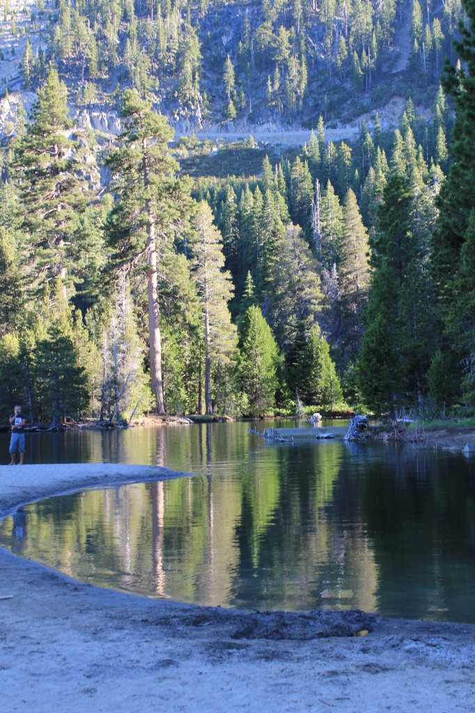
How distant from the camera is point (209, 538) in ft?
37.7

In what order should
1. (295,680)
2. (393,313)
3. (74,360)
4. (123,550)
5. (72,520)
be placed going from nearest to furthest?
1. (295,680)
2. (123,550)
3. (72,520)
4. (393,313)
5. (74,360)

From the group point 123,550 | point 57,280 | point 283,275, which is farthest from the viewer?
point 283,275

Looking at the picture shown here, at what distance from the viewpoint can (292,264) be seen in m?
74.6

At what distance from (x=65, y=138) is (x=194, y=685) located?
64157 mm

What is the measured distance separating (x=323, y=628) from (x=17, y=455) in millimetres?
21938

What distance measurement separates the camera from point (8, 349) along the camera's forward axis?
5359 centimetres

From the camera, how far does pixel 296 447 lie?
101ft

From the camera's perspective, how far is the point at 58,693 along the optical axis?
4.67 metres

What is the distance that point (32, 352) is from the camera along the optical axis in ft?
168

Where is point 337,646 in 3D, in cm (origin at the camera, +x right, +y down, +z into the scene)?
(85, 246, 590)

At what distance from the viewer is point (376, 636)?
6.35 metres

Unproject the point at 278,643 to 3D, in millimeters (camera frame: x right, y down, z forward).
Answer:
(356, 2502, 6062)

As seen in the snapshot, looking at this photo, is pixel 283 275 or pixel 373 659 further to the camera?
pixel 283 275

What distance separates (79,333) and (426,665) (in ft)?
162

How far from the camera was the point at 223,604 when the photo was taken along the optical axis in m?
7.85

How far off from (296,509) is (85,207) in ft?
185

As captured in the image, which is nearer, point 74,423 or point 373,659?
point 373,659

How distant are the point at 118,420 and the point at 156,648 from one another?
4512cm

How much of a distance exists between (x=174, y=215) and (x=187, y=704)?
163 ft

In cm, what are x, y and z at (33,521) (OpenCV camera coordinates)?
(-393, 318, 1339)

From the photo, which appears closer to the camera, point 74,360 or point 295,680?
point 295,680

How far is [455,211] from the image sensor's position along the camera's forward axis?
27.4m
